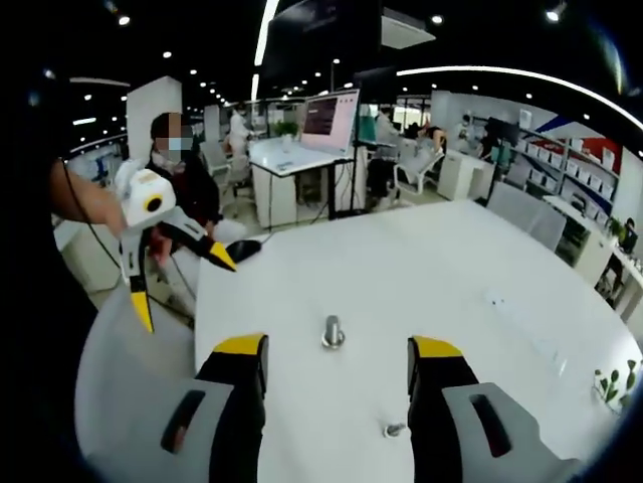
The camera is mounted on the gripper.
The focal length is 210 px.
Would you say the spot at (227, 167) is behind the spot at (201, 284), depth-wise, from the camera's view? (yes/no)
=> yes
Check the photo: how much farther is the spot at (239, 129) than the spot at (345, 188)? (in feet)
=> Roughly 2.1 ft.
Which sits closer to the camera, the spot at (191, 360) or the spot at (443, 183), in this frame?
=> Looks like the spot at (191, 360).
